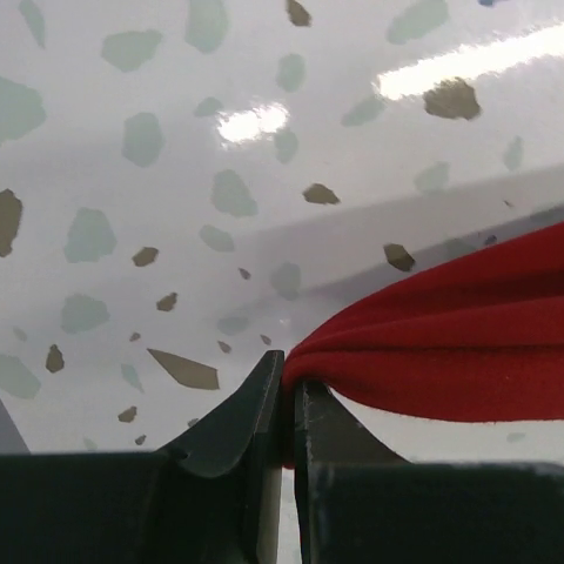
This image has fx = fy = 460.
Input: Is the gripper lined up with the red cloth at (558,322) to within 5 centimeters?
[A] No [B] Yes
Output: A
